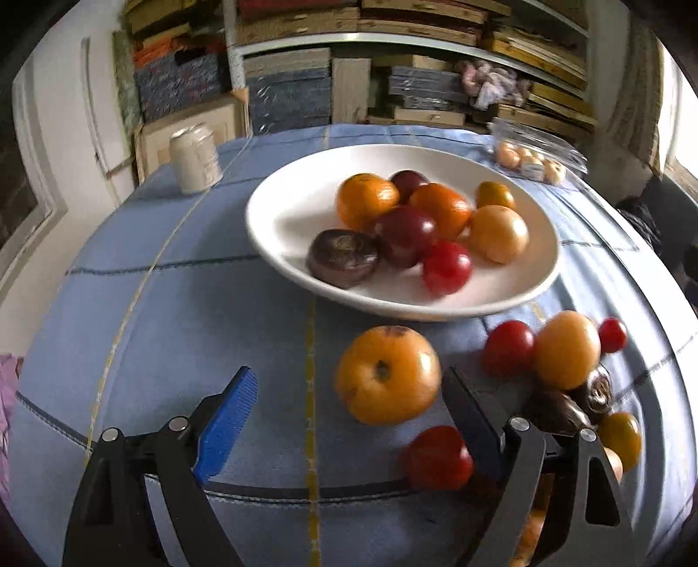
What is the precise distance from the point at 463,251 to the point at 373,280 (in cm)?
5.9

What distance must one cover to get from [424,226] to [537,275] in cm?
8.4

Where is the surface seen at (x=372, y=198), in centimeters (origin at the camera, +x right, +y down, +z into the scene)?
(1.5, -6.9, 17.8)

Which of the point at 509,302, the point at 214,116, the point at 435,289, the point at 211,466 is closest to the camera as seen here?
the point at 211,466

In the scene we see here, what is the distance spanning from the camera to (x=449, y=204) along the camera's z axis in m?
0.169

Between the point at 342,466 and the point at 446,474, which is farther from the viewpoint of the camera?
the point at 342,466

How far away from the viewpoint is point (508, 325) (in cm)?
12.2

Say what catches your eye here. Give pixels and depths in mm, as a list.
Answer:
- bowl (278, 210): 211 mm
- big orange fruit (388, 374): 108 mm

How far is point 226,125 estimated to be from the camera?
0.926 meters

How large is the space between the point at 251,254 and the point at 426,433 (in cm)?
17.9

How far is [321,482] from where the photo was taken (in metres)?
0.100

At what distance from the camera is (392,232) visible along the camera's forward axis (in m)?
0.155

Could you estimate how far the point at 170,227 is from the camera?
0.243 m

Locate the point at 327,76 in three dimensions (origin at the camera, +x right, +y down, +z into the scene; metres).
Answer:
(-0.104, -0.992, 0.900)

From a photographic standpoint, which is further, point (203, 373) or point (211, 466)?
point (203, 373)

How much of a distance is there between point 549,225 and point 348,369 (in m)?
0.201

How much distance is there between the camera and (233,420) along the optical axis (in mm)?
85

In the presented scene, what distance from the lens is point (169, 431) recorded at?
0.203ft
